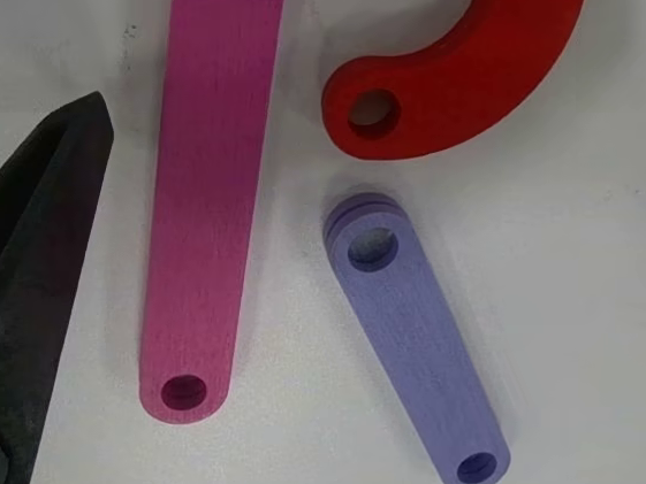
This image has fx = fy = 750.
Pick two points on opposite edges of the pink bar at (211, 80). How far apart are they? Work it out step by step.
Physical size ~ 1.8 cm
Edge pixels: (165, 76), (270, 87)
Size in the image = sqrt((270 - 165)**2 + (87 - 76)**2) = 106 px
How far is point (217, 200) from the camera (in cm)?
13.5
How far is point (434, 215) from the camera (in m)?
0.155
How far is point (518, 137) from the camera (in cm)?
15.2
